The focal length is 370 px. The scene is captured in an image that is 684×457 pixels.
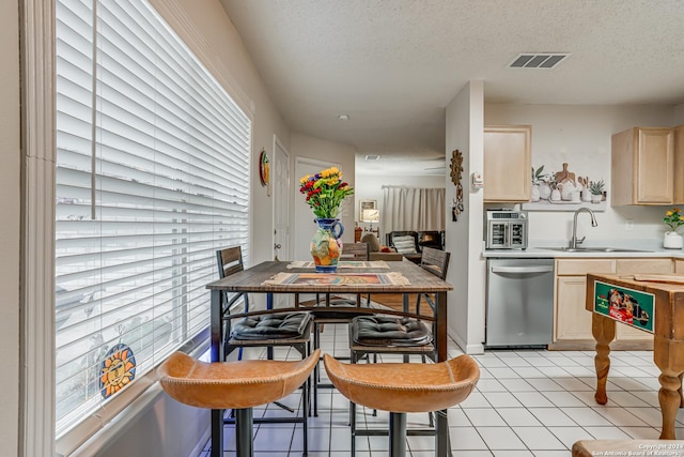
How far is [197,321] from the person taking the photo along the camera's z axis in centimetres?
187

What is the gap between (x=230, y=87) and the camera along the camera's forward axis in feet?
7.30

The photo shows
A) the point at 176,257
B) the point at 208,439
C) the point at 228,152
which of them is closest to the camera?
the point at 176,257

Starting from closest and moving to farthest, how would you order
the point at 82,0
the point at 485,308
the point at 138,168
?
the point at 82,0 → the point at 138,168 → the point at 485,308

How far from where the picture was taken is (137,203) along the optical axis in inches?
50.3

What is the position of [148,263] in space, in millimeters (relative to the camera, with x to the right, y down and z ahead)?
(-711, 129, 1339)

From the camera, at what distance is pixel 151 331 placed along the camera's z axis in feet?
4.52

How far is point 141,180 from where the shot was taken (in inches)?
51.3

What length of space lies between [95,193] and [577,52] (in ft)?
10.1

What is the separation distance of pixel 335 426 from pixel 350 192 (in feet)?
4.26

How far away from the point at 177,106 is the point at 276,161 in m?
2.44

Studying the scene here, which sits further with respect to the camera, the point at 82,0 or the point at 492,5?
the point at 492,5

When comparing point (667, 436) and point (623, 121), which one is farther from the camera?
point (623, 121)

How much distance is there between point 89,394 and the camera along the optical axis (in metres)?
1.02

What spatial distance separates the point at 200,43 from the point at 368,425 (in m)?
2.15

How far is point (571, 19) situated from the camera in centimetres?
218

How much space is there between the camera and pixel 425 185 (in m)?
9.26

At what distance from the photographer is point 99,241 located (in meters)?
1.06

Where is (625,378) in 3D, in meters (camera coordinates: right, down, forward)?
(2.07, 1.09, 2.67)

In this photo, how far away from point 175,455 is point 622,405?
255 cm

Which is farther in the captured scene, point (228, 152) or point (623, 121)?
point (623, 121)

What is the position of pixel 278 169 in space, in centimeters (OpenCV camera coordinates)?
(-73, -68, 421)

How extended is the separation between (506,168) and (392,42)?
1.67 m
